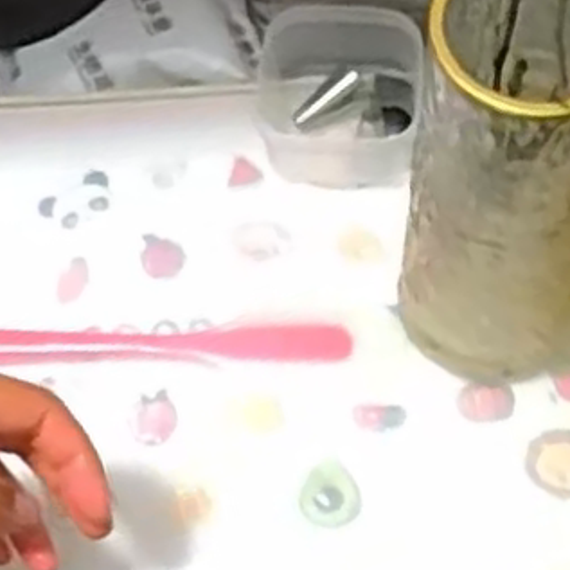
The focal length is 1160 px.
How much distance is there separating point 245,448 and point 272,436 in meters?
0.013

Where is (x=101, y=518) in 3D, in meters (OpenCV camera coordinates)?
(-0.068, 0.086, 0.431)

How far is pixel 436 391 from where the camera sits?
1.732 ft

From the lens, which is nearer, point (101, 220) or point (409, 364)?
point (409, 364)

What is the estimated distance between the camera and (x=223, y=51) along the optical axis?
62.3 cm

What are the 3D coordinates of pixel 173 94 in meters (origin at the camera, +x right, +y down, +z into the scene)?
(-0.057, -0.098, 0.613)

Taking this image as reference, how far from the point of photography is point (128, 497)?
1.694ft

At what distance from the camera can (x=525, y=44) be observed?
42.4cm

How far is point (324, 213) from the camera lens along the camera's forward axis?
1.886 feet

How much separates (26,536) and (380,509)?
0.155m

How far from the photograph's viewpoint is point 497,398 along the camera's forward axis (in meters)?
0.526

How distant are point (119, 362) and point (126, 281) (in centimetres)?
4.7

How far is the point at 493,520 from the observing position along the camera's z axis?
503 millimetres

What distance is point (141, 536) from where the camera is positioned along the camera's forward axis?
0.510m

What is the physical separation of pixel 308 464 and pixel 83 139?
209mm

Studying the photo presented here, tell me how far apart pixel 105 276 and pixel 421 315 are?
0.161 m

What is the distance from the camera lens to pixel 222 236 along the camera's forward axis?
578 millimetres

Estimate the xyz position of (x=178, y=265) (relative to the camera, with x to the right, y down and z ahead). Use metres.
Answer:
(-0.051, -0.009, 0.569)

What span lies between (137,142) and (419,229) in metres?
0.198

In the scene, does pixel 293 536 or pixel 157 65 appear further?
pixel 157 65
